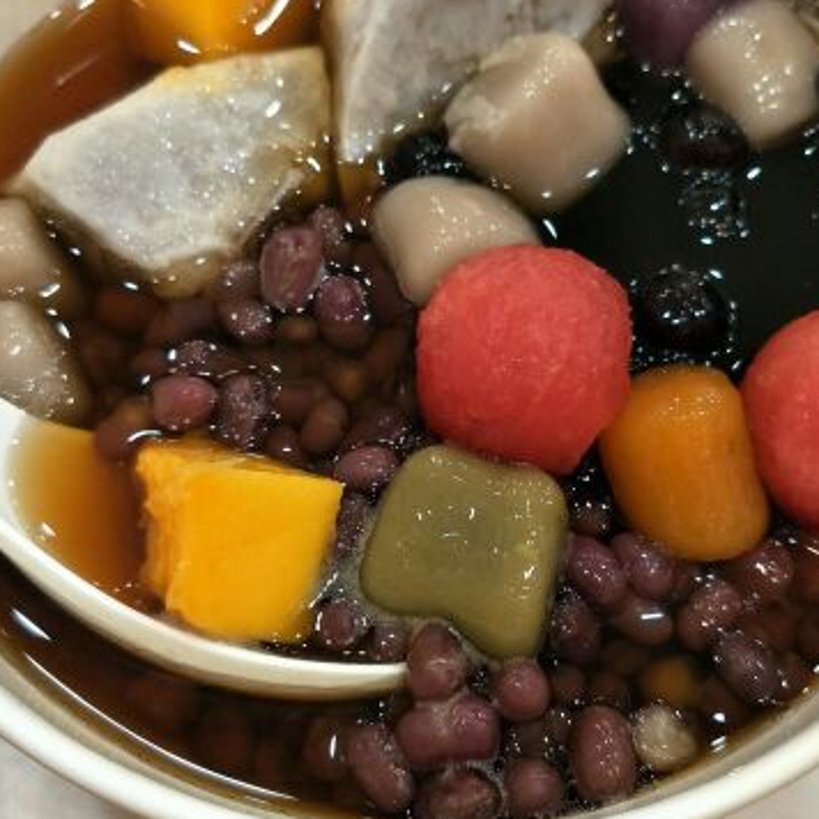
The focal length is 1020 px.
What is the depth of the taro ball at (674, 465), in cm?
13.9
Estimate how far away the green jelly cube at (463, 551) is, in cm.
13.6
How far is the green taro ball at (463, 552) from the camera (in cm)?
13.6
